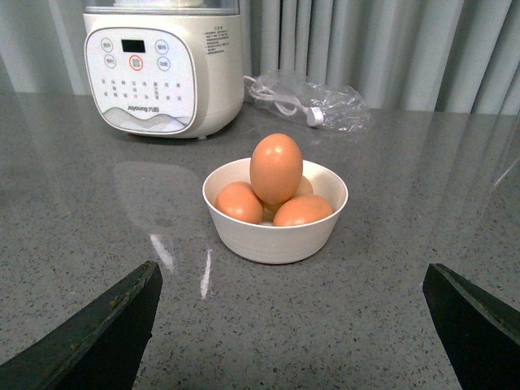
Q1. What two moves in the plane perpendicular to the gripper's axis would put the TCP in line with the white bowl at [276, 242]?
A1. Right 0.3 cm; down 7.1 cm.

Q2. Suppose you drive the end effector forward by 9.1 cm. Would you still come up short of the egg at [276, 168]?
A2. Yes.

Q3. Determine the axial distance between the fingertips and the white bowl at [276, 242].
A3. 10.7 cm.

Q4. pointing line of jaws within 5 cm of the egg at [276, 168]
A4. Yes.

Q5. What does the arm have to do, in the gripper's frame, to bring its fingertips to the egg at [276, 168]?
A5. Right 0.4 cm; down 3.3 cm; forward 14.7 cm.

